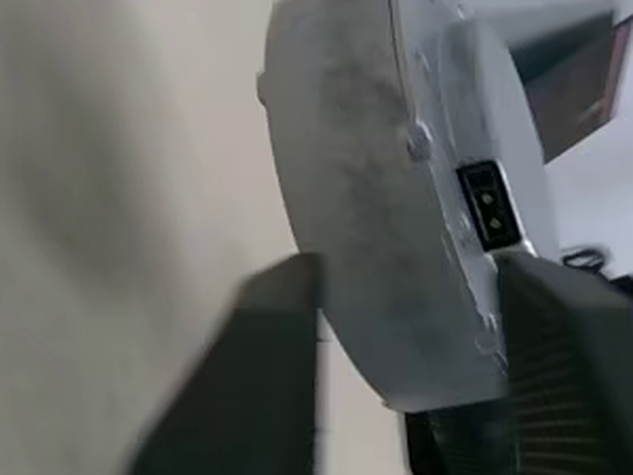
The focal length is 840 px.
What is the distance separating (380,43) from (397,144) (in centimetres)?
1.4

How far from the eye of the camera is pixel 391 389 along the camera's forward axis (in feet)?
0.396

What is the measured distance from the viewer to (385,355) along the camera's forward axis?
116 millimetres

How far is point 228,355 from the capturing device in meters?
0.076

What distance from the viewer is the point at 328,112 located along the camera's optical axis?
0.349ft

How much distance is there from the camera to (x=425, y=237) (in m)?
0.104

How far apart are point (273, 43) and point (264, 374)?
56mm

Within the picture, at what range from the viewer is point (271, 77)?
0.367ft

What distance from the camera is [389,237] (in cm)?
10.5

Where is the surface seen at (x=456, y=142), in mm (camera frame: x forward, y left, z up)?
(113, -19, 13)

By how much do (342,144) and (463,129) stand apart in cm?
1.9

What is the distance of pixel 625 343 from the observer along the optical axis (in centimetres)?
7.5

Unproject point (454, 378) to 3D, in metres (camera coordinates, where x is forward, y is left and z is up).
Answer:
(0.117, -0.019, -0.020)

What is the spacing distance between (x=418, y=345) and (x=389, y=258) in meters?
0.014

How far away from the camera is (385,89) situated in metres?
0.104

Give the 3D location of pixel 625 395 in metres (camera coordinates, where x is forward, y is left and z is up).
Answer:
(0.069, -0.026, -0.013)
